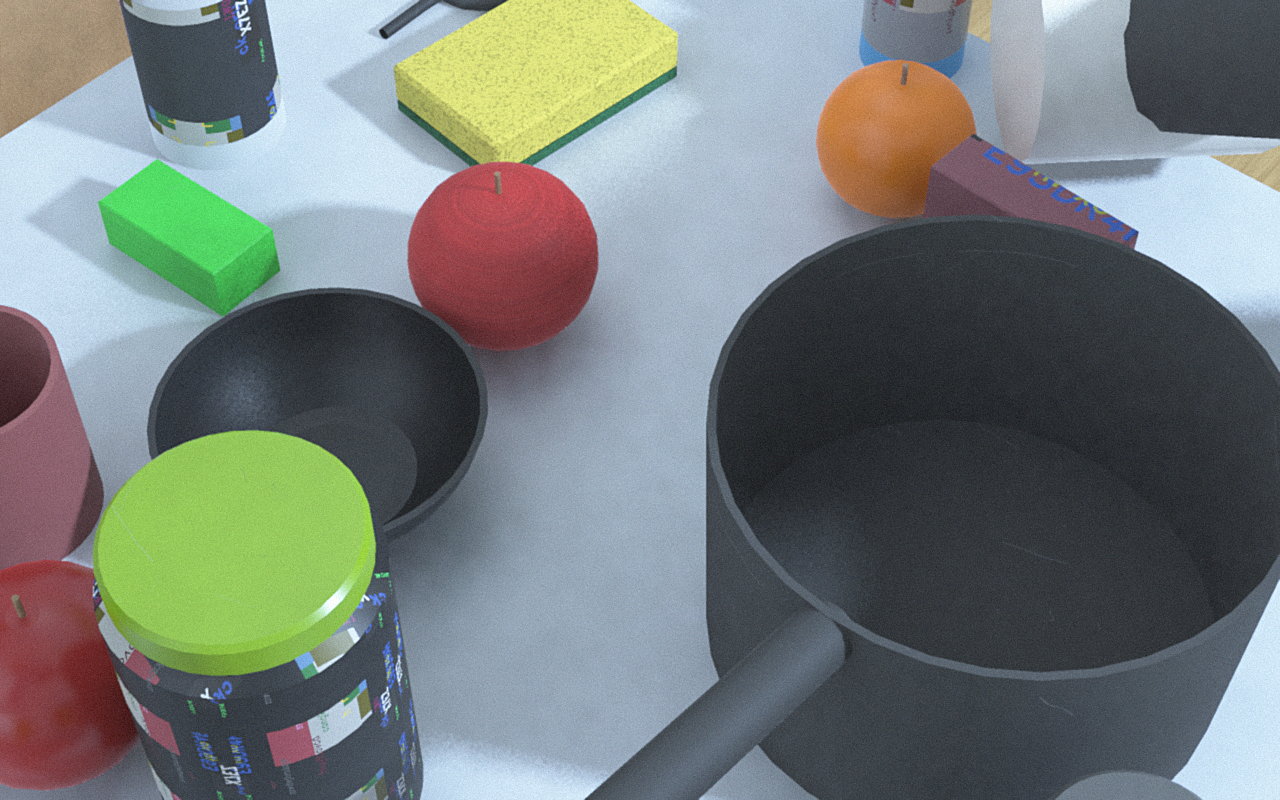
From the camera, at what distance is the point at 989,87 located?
3.122ft

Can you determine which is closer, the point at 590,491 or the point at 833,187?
the point at 590,491

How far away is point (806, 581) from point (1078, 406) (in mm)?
130

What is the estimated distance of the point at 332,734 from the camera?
61.1 centimetres

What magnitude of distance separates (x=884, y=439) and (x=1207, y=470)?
13.0 centimetres

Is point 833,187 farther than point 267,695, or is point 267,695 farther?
point 833,187

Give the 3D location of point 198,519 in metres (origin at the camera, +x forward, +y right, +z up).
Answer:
(0.595, -0.132, -0.036)

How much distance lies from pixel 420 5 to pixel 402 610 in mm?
354

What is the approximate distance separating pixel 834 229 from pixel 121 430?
1.049 ft

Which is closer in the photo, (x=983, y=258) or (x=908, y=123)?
(x=983, y=258)

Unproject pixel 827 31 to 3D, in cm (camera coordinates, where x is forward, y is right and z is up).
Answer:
(97.8, 9.2, 18.0)

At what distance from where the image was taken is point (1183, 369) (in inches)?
28.86

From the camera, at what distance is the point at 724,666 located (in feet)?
2.37

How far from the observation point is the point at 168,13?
0.84 m

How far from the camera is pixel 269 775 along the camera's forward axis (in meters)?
0.61

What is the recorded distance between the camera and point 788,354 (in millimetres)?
745

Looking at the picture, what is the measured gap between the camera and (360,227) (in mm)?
891
